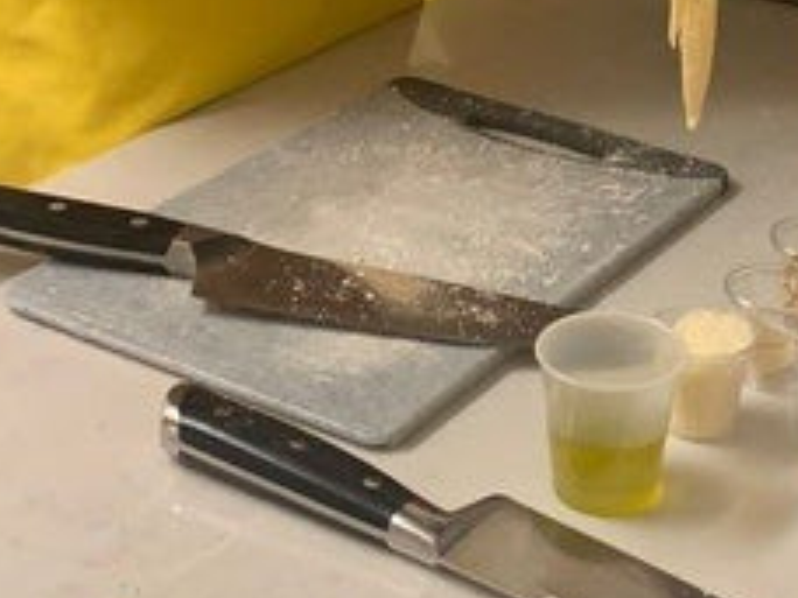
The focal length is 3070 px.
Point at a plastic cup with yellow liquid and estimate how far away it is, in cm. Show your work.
Pixel: (607, 407)
Opposite edges: (607, 309), (614, 519)
Apparent size = √((614 - 607)² + (519 - 309)²) = 210 px
Real size ≈ 6.9 cm
Distance from the camera = focal length × real size / apparent size = 3070 × 6.9 / 210 = 100.9 cm
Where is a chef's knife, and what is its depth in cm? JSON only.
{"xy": [561, 575], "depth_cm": 96.2}
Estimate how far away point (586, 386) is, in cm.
100.1
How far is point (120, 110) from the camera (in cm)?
129.9
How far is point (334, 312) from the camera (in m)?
1.10
